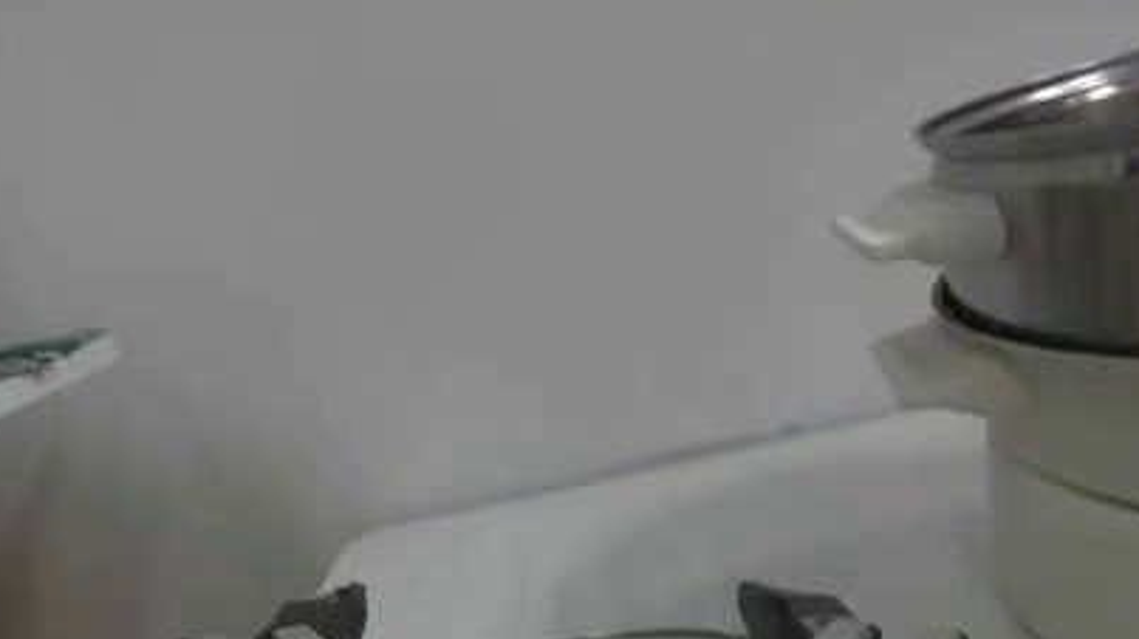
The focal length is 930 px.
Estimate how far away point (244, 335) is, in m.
0.723
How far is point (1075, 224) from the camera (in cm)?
28.8
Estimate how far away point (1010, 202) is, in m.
0.309
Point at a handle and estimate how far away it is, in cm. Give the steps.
Position in the image: (939, 227)
Edge pixels: (835, 224), (1004, 224)
Span in the image = 1004 - 835 = 169 px
Real span ≈ 6.3 cm
Depth = focal length * real span / span in the image = 930 * 6.3 / 169 = 34.7 cm
